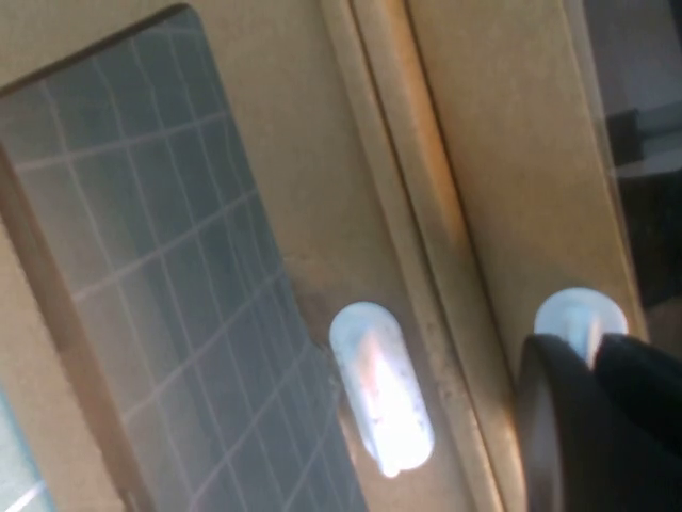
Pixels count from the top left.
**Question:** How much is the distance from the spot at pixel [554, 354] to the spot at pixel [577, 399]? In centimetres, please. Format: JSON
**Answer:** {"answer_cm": 1.6}

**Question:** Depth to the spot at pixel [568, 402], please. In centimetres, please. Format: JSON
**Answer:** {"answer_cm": 8.7}

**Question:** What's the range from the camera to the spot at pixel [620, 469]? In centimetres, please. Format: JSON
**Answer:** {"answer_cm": 6.8}

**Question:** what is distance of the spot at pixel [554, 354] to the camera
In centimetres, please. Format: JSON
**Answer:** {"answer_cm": 10.3}

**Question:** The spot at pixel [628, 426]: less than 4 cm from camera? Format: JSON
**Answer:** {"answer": false}

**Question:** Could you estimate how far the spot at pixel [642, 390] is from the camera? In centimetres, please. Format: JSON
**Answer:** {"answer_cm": 9.3}

